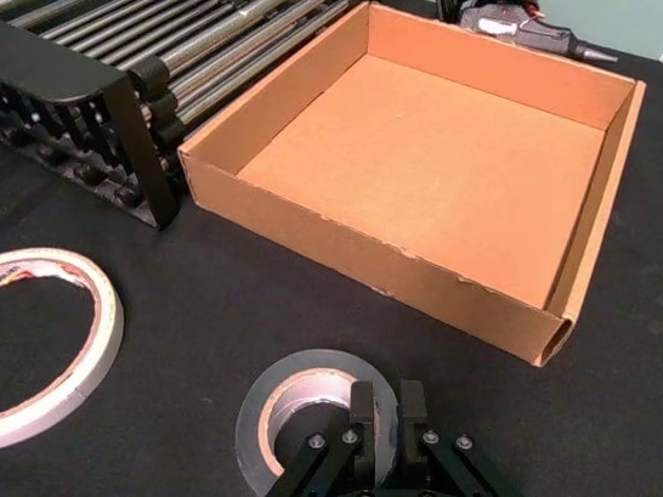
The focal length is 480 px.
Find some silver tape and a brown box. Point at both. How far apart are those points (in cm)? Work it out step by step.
Silver tape: pixel (287, 407), depth ≈ 19.4 cm
Brown box: pixel (344, 236), depth ≈ 21.8 cm
Difference in the image plane ≈ 7.3 cm
Depth difference = 21.8 − 19.4 = 2.4 cm
Straight-line distance = √(difference in the image plane² + depth difference²) = √(7.3² + 2.4²) = 7.7 cm
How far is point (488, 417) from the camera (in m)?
0.20
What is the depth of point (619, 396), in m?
0.21
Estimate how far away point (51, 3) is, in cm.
36.9
